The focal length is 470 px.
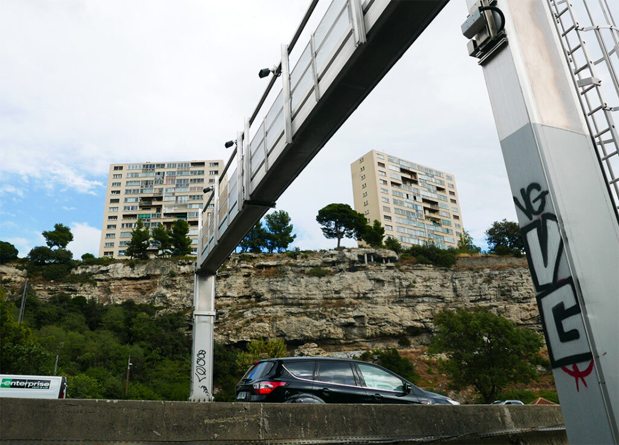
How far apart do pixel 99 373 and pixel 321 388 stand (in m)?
38.0

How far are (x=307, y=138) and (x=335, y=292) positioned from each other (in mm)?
51888

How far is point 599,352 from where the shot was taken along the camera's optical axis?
3.40 meters

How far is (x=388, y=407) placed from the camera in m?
6.47

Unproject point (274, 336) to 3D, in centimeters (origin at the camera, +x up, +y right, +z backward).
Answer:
(-1290, -400, -5353)

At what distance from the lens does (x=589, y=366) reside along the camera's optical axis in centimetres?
343

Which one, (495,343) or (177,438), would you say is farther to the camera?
(495,343)

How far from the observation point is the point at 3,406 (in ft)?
14.6

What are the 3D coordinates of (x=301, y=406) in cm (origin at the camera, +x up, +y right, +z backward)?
(-228, -10, -586)

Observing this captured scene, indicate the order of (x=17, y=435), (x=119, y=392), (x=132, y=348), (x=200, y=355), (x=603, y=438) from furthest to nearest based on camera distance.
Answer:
(x=132, y=348) → (x=119, y=392) → (x=200, y=355) → (x=17, y=435) → (x=603, y=438)

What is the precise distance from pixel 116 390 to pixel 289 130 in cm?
3585

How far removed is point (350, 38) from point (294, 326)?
49495 millimetres

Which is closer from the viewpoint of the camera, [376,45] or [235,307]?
[376,45]

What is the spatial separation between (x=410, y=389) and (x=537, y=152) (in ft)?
20.2

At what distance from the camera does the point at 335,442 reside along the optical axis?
227 inches

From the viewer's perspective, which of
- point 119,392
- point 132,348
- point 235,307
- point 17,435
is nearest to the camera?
point 17,435

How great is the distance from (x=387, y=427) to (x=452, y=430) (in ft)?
3.91

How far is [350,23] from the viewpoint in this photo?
7215 millimetres

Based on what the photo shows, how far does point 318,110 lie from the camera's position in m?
8.29

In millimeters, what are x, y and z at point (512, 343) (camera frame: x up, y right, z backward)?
(-9845, 16474, -38406)

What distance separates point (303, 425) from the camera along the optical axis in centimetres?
570

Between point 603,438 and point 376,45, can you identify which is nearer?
point 603,438

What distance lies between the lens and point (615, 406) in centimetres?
329
